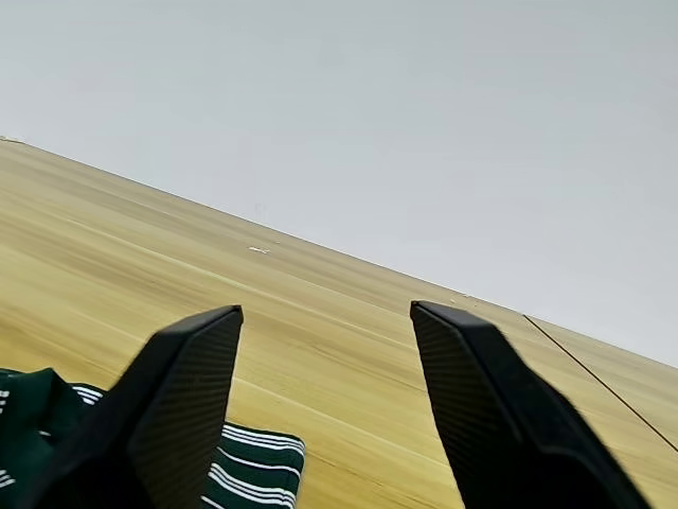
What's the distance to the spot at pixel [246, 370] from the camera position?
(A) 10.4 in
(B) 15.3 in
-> (A)
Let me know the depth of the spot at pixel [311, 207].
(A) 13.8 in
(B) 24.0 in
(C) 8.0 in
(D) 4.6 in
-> (B)
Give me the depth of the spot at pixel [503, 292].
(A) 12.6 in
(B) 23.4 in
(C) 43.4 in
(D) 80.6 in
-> (B)
